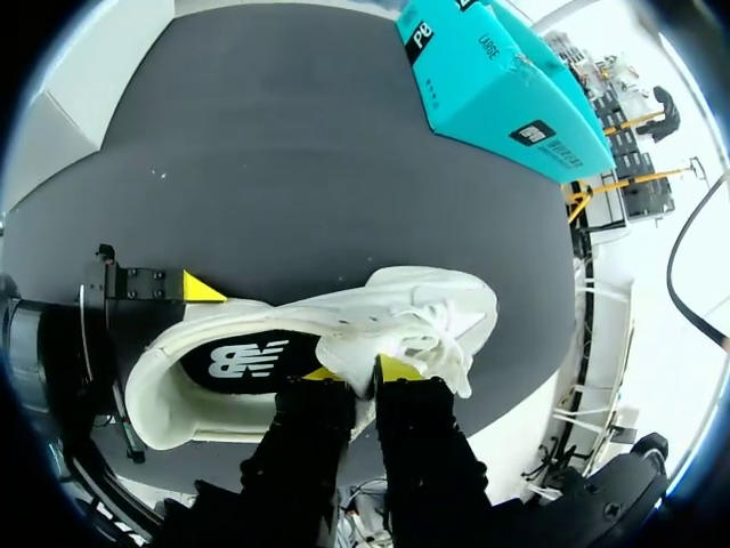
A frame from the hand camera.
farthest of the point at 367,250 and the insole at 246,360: The point at 367,250
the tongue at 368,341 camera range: 11.3 cm
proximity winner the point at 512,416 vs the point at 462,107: The point at 462,107
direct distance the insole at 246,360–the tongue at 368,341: 9.0 cm
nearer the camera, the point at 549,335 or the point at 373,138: The point at 373,138
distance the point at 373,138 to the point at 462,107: 10.5 cm
